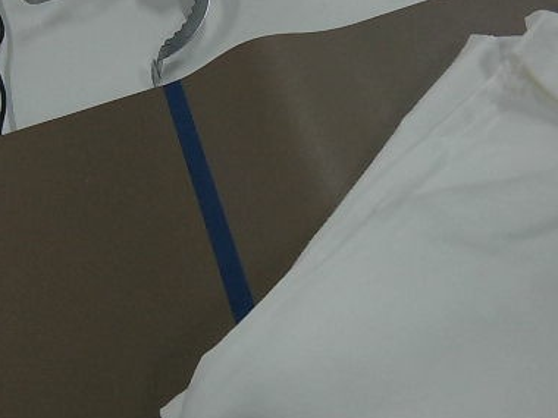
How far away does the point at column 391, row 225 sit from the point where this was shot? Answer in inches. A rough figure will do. 12 inches
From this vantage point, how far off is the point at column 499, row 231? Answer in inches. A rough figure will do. 12 inches
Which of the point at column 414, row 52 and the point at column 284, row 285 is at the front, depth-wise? the point at column 284, row 285
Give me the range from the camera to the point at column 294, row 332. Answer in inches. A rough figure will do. 11 inches
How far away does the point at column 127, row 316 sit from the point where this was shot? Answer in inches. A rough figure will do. 12 inches
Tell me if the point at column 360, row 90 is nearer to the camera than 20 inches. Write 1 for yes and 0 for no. 1
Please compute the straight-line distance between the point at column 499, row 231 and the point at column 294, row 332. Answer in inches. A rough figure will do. 4 inches
